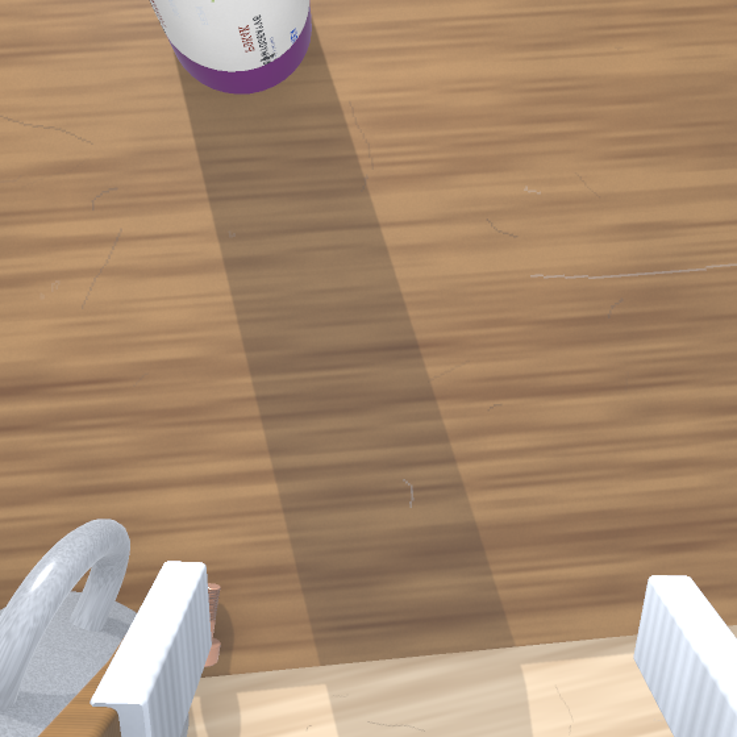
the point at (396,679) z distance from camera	8.4 inches
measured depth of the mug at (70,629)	7.1 inches
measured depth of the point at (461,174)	8.9 inches
